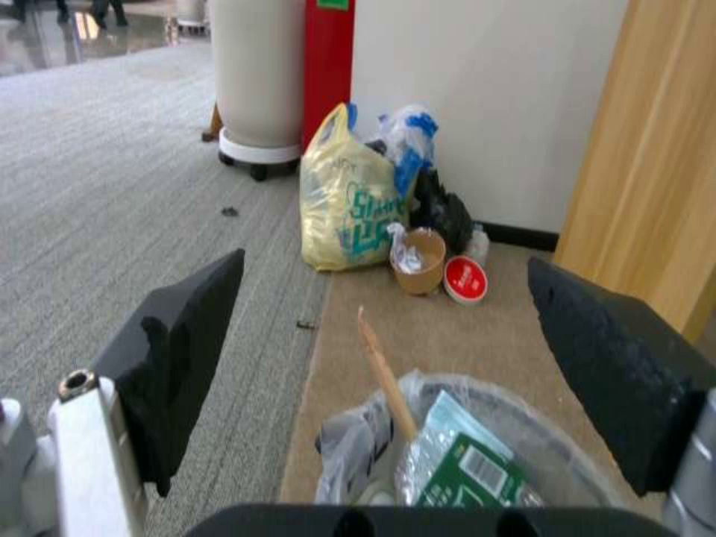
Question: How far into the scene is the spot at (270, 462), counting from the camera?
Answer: 59.1 cm.

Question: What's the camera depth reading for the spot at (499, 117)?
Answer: 105.6 cm.

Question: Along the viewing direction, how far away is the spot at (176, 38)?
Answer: 393.5 cm.

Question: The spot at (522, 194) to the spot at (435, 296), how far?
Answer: 42.9 cm.

